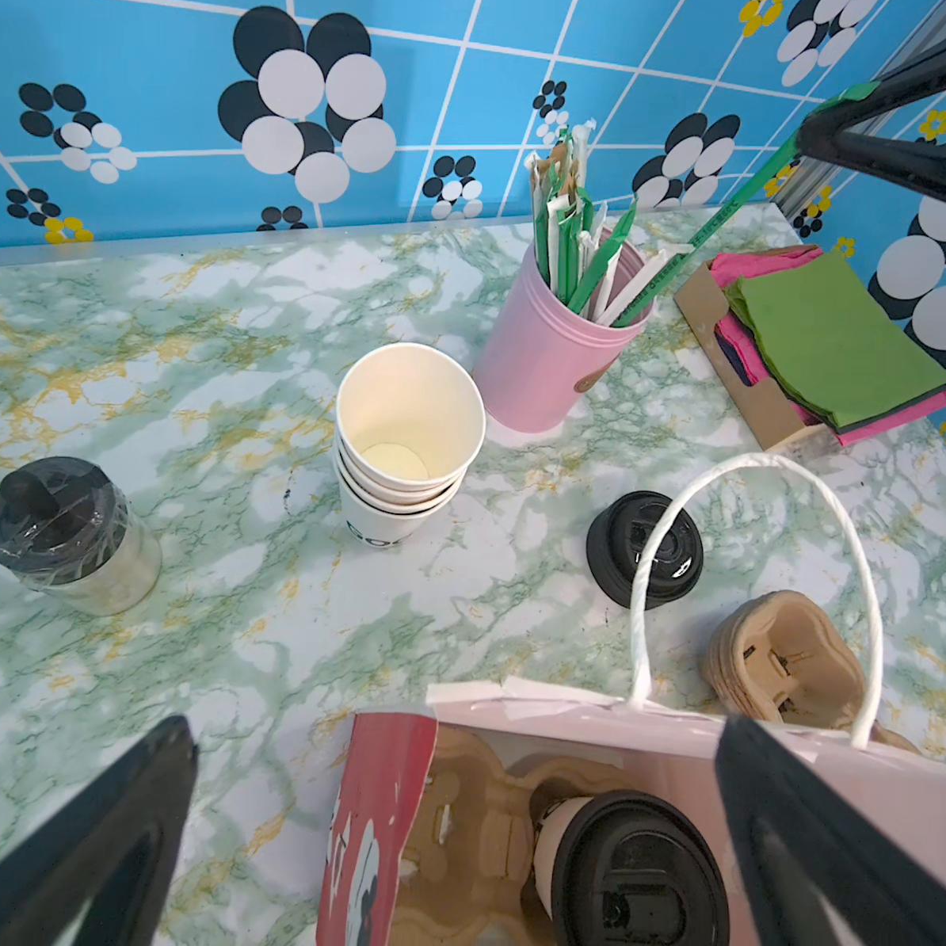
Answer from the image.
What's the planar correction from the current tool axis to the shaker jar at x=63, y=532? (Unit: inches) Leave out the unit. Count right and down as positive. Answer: -8.1, 3.2
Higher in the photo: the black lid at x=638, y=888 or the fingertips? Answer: the fingertips
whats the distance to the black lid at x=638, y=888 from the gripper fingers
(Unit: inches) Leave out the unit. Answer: 9.5
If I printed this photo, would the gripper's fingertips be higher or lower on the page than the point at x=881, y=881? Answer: higher
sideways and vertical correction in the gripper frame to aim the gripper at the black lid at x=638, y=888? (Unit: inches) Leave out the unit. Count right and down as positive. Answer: 3.6, 8.3
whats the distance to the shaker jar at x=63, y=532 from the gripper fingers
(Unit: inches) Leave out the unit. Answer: 11.0
